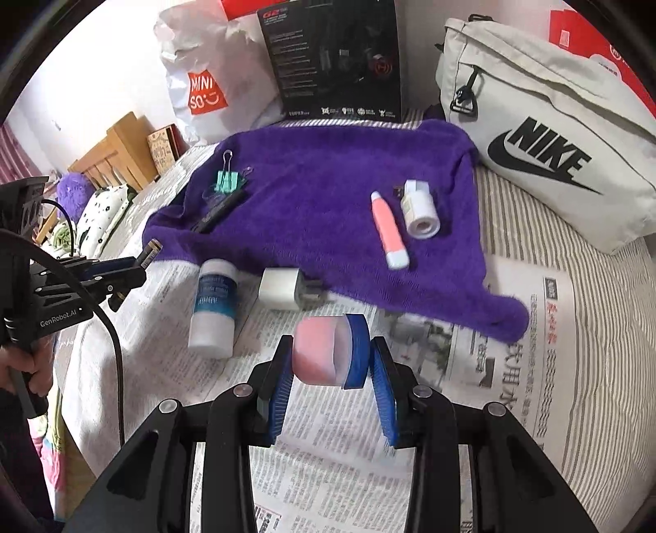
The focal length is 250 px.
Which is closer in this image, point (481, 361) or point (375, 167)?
point (481, 361)

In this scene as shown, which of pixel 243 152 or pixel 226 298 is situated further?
pixel 243 152

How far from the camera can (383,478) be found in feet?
0.39

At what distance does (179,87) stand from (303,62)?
23.9cm

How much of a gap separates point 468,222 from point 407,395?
15.3 centimetres

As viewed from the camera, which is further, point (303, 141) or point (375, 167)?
point (303, 141)

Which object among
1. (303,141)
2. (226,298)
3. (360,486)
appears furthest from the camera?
(303,141)

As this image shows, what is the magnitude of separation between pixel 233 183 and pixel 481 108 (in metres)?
0.31

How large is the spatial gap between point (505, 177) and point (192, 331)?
0.36 metres

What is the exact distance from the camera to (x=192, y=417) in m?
0.07

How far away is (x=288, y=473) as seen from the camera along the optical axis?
126 mm

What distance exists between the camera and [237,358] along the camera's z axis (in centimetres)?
17.9

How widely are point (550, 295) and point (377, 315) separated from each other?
15.2 centimetres

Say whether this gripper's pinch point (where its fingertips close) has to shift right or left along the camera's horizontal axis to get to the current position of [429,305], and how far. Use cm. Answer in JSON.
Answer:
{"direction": "right", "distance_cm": 6.4}

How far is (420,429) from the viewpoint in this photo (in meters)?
0.06

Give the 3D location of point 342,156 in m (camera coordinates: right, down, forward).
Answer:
(0.012, -0.152, 0.289)

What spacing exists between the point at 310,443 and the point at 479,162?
0.34m

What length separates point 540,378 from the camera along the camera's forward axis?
12.8 centimetres

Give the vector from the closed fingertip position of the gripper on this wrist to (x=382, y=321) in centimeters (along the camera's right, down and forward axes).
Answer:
(3.5, -0.5, 5.1)

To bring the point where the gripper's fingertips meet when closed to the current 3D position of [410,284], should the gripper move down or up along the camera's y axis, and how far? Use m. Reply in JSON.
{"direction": "up", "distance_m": 0.033}

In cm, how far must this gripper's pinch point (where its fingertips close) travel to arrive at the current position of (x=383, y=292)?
5.9

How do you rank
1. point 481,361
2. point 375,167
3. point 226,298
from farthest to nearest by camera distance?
point 375,167
point 226,298
point 481,361

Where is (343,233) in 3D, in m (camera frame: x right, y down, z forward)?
(0.009, -0.040, 0.223)

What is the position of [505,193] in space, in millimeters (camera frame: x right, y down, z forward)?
(198, -98, 230)

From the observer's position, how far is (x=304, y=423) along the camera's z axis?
14.7cm

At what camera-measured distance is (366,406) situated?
0.15 m

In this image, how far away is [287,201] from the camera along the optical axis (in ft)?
0.85
